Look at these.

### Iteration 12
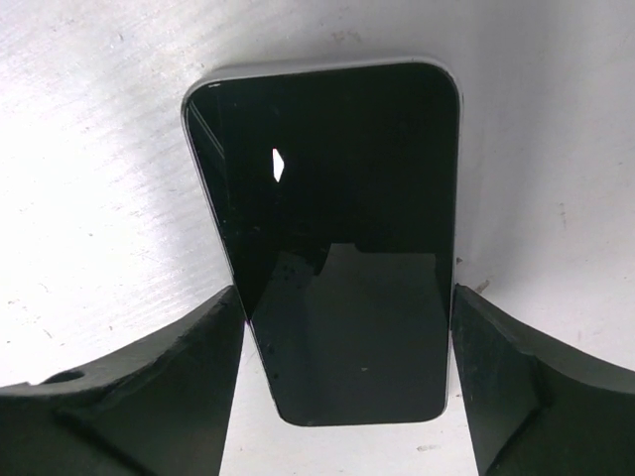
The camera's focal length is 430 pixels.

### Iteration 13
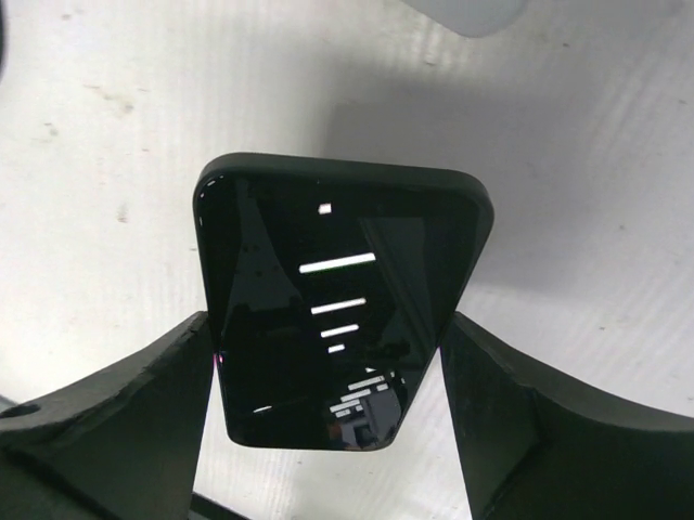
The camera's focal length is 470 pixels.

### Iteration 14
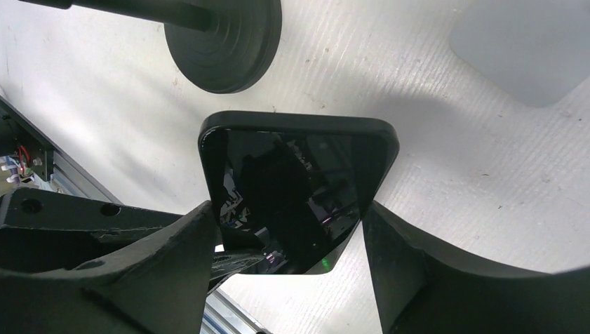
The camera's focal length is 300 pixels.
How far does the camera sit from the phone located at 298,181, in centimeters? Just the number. 12.1
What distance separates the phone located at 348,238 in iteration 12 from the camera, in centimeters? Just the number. 12.4
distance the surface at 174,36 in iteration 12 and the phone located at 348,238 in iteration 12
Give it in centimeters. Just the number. 6.9
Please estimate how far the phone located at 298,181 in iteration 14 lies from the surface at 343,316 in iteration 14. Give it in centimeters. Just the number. 19.3
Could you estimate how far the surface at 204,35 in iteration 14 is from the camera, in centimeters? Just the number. 24.2
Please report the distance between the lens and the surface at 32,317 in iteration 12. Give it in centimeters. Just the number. 16.8
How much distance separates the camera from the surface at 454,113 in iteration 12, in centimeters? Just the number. 10.5
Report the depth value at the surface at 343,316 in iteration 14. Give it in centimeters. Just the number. 26.3
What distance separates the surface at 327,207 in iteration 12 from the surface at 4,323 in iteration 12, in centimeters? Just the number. 13.8
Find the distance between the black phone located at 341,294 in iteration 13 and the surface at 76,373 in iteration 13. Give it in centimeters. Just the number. 21.9
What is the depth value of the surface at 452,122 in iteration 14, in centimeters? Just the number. 18.6
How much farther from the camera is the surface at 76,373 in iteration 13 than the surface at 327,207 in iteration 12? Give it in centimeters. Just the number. 15.1
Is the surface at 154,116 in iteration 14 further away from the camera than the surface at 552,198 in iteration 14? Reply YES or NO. YES
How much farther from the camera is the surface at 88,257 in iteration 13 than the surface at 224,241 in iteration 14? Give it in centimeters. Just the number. 6.1
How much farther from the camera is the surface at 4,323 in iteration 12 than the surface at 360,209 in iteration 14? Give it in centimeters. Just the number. 3.6
